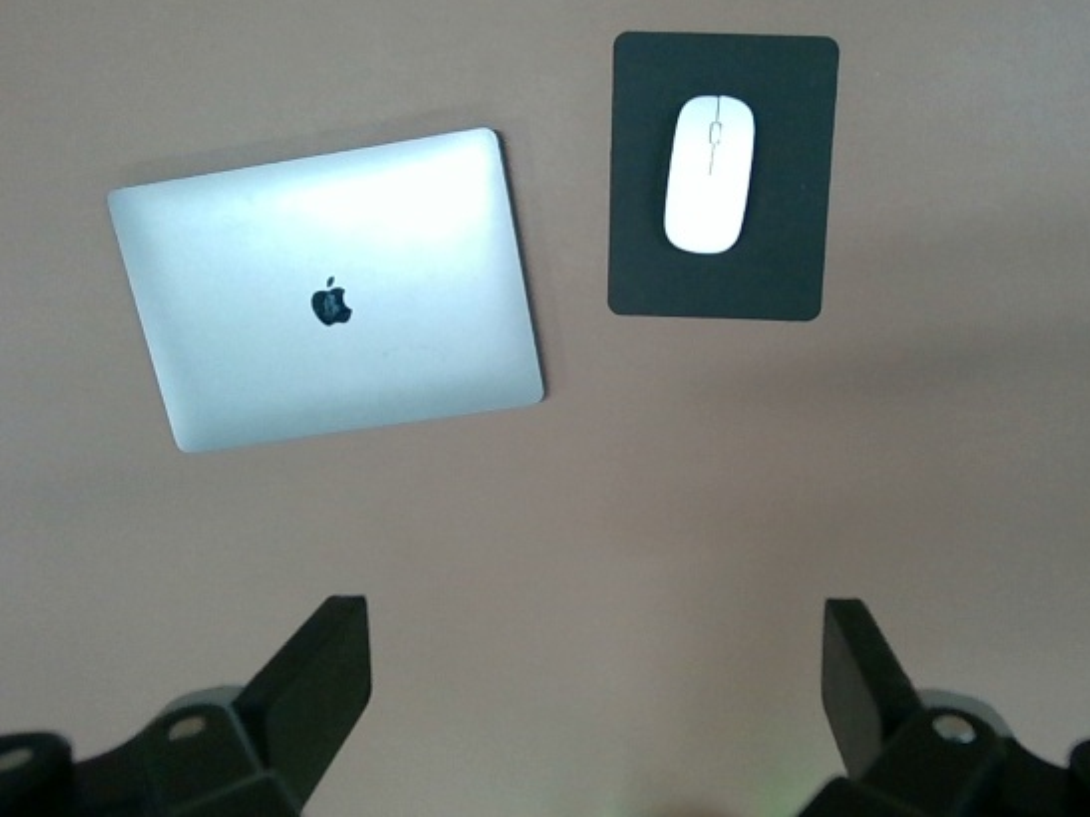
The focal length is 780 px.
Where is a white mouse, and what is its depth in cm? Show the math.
Pixel: (710, 164)
Edges: (700, 254), (718, 95)
Apparent size = √((718 - 700)² + (254 - 95)²) = 160 px
True size ≈ 11.3 cm
Depth = focal length · true size / apparent size = 780 · 11.3 / 160 = 55.1 cm
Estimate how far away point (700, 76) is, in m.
0.56
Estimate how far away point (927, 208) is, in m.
0.58
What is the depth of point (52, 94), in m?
0.58
